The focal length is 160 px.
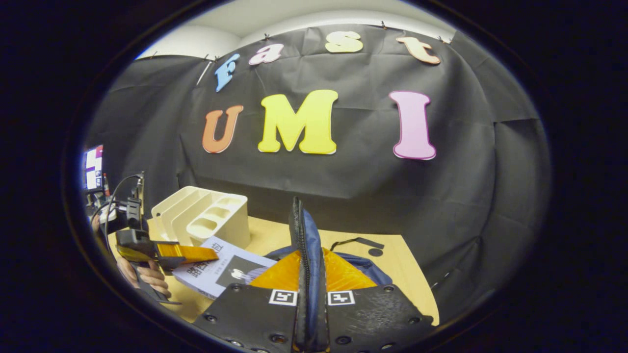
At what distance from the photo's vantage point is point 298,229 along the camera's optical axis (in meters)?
0.146

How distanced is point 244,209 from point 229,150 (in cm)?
45.8

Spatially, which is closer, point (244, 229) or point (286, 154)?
point (244, 229)

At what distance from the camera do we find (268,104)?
0.643m

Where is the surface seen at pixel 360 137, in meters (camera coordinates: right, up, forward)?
(0.179, 0.220, 0.541)

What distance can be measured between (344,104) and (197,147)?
33.17 inches

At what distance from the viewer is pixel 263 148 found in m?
0.684

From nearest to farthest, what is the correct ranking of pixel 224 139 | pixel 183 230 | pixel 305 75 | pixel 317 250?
pixel 317 250
pixel 183 230
pixel 305 75
pixel 224 139

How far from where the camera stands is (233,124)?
2.332 ft

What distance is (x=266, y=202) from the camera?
0.715 m

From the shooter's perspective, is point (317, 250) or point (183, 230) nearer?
point (317, 250)

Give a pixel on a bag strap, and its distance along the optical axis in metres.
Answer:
(370, 242), 0.572 metres

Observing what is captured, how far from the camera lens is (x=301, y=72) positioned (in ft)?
1.869

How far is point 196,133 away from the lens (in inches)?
28.88

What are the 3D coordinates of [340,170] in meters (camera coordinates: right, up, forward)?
(0.110, 0.087, 0.587)

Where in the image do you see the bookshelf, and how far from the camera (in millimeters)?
(201, 223), 385 millimeters

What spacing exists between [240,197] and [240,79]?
31.88 inches

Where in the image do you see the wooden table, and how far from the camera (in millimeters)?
(392,274), 371 millimeters

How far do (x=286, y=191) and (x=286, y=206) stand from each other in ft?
0.258

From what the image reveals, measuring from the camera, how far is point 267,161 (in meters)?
0.684

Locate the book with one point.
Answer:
(225, 269)

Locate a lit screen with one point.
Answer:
(93, 166)
